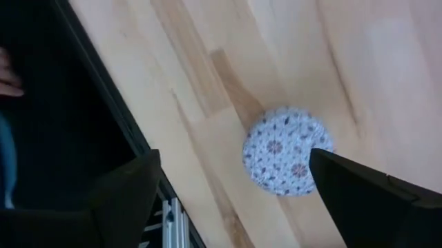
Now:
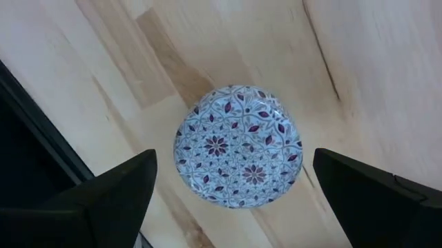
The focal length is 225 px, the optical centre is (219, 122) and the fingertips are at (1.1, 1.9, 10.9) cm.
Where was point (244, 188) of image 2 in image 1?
[290, 180]
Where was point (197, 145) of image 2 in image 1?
[261, 145]
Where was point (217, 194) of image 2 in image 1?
[269, 182]
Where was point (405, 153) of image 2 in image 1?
[408, 167]
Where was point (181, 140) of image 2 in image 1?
[250, 140]
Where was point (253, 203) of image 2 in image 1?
[295, 193]
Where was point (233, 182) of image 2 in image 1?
[283, 174]
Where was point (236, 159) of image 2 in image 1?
[287, 157]
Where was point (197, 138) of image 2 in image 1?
[262, 140]
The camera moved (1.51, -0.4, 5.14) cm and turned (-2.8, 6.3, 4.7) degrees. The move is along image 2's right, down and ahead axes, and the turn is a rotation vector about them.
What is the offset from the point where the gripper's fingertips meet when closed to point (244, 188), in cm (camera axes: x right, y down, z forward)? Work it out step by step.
In image 1: (290, 180)
Lens distortion: small
Corrected for the turn = (290, 180) rotated by (2.8, -6.3, -4.7) degrees = (267, 162)
Parallax in y = 162 − 188 = -26 px
Pixels from centre = 162 − 122 = 40 px
Depth = (focal length × move down − pixels from centre × move ahead) / parallax = (225 × (-0.4) − 40 × 5.14) / (-26) = (-90 − 205.6) / (-26) = -295.6 / (-26) = 11.4 cm
Right of the camera = (x − centre x) × depth / focal length = (244 − 219) × 11.4 / 225 = 1.3 cm
Down from the camera = (y − centre y) × depth / focal length = (188 − 122) × 11.4 / 225 = 3.3 cm
From the fingertips = (right, down, depth) − fingertips = (1.3, 3.3, 11.4) − (1.1, 1.9, 10.9) = (0.2, 1.4, 0.5) cm
Between the fingers? maybe
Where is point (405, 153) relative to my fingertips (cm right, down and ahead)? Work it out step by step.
In image 1: (408, 167)
Lens distortion: small
Corrected for the turn = (408, 167) rotated by (2.8, -6.3, -4.7) degrees = (370, 139)
Parallax in x = 370 − 405 = -35 px
Pixels from centre = 370 − 219 = 151 px
Depth = (focal length × move right − pixels from centre × move ahead) / parallax = (225 × 1.51 − 151 × 5.14) / (-35) = (339.75 − 776.14) / (-35) = -436.39 / (-35) = 12.5 cm
Right of the camera = (x − centre x) × depth / focal length = (405 − 219) × 12.5 / 225 = 10.3 cm
Down from the camera = (y − centre y) × depth / focal length = (153 − 122) × 12.5 / 225 = 1.7 cm
From the fingertips = (right, down, depth) − fingertips = (10.3, 1.7, 12.5) − (1.1, 1.9, 10.9) = (9.2, -0.2, 1.6) cm
Between the fingers? no
